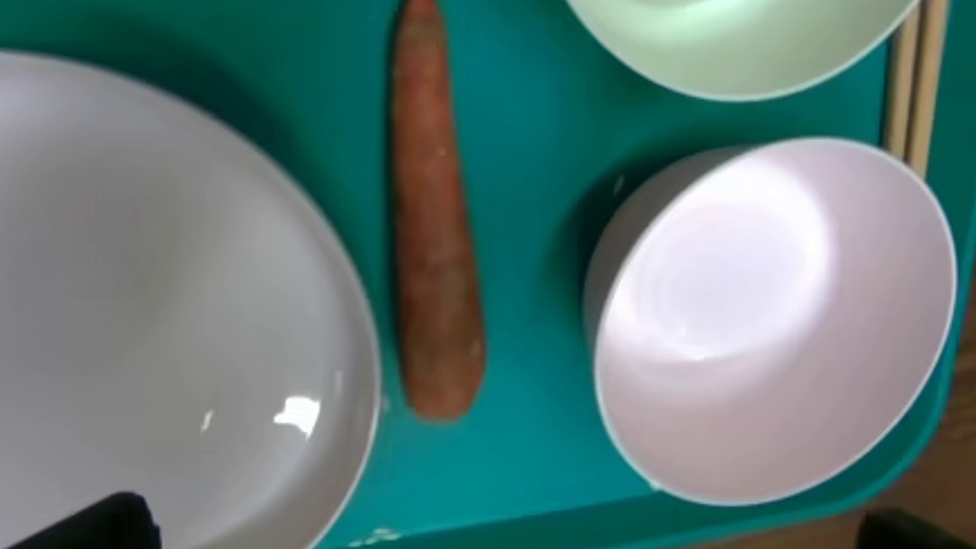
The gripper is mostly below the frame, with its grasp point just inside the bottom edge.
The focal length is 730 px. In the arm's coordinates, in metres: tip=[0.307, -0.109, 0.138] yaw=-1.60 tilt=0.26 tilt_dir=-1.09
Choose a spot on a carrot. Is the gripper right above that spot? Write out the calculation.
Carrot: at (439, 286)
Going straight down, the gripper lands at: (405, 248)
Error right in the image: about 0.009 m
Error up in the image: about -0.011 m
Image right, in the arm's axes = (cos(yaw), sin(yaw)) = (cos(-1.60), sin(-1.60)) = (-0.029, -1.000)
Image up, in the arm's axes = (-sin(yaw), cos(yaw)) = (1.000, -0.029)
Move = error right * image right + error up * image up = 0.009 * (-0.029, -1.000) + (-0.011) * (1.000, -0.029) = (-0.011, -0.009) m
Goal = tip + move = (0.307, -0.109) + (-0.011, -0.009) = (0.296, -0.118) m
Distance to move = sqrt((-0.011)^2 + (-0.009)^2) = 0.014 m
Lined up (within 0.02 m)? 0.014 < 0.02, so yes
